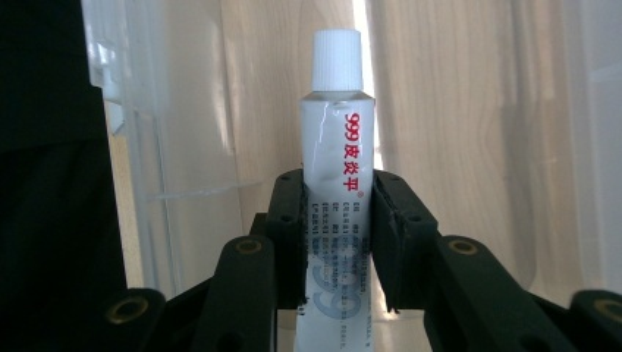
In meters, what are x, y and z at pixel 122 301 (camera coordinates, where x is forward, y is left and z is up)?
(0.058, 0.035, -0.023)

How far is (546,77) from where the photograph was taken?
0.623ft

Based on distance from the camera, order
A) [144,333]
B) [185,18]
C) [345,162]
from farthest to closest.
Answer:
[185,18] > [345,162] > [144,333]

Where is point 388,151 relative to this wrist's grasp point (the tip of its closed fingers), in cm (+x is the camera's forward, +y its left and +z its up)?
(7.8, -3.7, 2.1)

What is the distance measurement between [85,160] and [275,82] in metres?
0.123

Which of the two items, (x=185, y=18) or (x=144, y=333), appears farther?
(x=185, y=18)

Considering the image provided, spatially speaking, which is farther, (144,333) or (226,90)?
(226,90)

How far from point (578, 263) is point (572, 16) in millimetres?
148

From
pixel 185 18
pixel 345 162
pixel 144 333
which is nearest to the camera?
pixel 144 333

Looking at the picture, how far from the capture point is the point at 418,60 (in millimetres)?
189

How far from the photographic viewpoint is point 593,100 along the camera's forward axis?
0.190m

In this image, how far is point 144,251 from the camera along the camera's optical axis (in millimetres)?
188

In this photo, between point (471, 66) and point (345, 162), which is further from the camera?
point (471, 66)

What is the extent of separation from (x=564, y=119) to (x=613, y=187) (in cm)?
5.1

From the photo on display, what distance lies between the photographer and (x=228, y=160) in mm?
190

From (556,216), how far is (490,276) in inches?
6.88

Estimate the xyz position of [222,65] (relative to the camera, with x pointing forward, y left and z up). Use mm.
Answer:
(188, 52, 65)

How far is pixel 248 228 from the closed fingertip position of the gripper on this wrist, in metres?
0.094

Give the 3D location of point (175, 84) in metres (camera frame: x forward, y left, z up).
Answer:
(0.188, 0.080, 0.054)

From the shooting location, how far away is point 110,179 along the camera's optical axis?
193mm

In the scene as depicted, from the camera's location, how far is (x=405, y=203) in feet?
0.265

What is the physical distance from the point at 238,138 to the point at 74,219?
11.0cm

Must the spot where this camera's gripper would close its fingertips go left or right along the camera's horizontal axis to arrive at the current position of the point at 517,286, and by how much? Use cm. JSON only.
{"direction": "right", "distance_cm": 2.9}

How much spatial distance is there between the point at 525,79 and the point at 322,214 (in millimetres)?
175

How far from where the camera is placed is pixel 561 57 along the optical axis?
0.622 feet

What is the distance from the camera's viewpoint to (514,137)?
19.0cm

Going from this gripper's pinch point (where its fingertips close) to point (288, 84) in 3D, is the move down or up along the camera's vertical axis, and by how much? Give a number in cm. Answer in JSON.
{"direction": "up", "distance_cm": 6.1}
